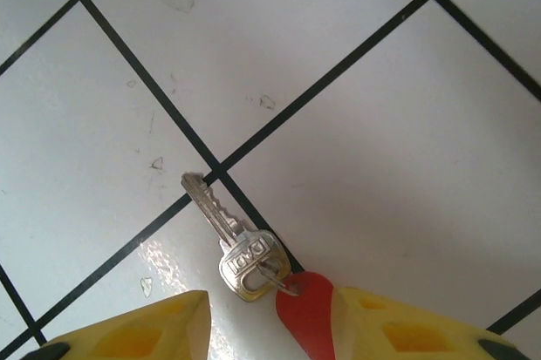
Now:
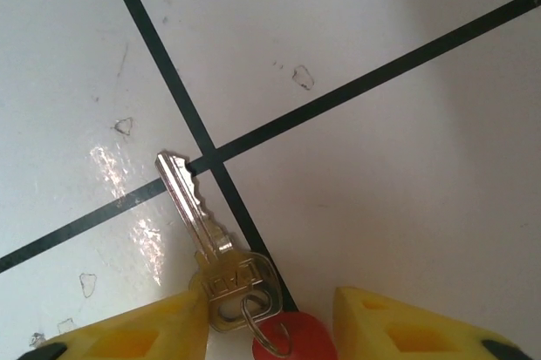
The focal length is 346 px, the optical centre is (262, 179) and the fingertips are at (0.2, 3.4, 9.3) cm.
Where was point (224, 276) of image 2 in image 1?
[243, 254]
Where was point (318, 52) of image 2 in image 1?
[273, 84]
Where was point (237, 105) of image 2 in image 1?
[228, 131]
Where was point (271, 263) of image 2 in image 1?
[276, 237]
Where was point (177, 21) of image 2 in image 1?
[181, 90]
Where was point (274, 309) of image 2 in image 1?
[284, 271]
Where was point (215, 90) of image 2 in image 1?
[212, 125]
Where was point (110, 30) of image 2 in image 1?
[141, 107]
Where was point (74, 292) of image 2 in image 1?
[138, 294]
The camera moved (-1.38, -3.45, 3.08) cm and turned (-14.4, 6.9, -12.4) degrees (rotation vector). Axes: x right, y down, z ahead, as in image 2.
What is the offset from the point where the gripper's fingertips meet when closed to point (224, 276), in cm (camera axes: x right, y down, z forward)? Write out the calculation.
Match in image 1: (243, 254)
Lens distortion: small
Corrected for the turn = (243, 254) rotated by (14.4, -6.9, 12.4) degrees = (195, 157)
Disparity in y = 157 - 276 = -119 px
Pixels from centre = 157 - 179 = -22 px
Depth = (focal length · move down - pixels from centre · move ahead) / disparity = (346 · (-3.45) - (-22) · 3.08) / (-119) = (-1193.7 - (-67.76)) / (-119) = -1125.94 / (-119) = 9.5 cm
Right of the camera = (x - centre x) · depth / focal length = (224 - 262) · 9.5 / 346 = -1.0 cm
Down from the camera = (y - centre y) · depth / focal length = (276 - 179) · 9.5 / 346 = 2.7 cm
Offset = (right, down, depth) - fingertips = (-1.0, 2.7, 9.5) - (0.2, 3.4, 9.3) = (-1.2, -0.7, 0.2) cm
Between the fingers? yes
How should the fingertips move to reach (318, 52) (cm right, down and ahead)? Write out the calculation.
Match in image 1: (273, 84)
Lens distortion: small
Corrected for the turn = (273, 84) rotated by (14.4, -6.9, 12.4) degrees = (263, -18)
Disparity in y = -18 - 52 = -70 px
Pixels from centre = -18 - 179 = -197 px
Depth = (focal length · move down - pixels from centre · move ahead) / disparity = (346 · (-3.45) - (-197) · 3.08) / (-70) = (-1193.7 - (-606.76)) / (-70) = -586.94 / (-70) = 8.4 cm
Right of the camera = (x - centre x) · depth / focal length = (318 - 262) · 8.4 / 346 = 1.4 cm
Down from the camera = (y - centre y) · depth / focal length = (52 - 179) · 8.4 / 346 = -3.1 cm
Offset = (right, down, depth) - fingertips = (1.4, -3.1, 8.4) - (0.2, 3.4, 9.3) = (1.2, -6.5, -0.9) cm
Between the fingers? no
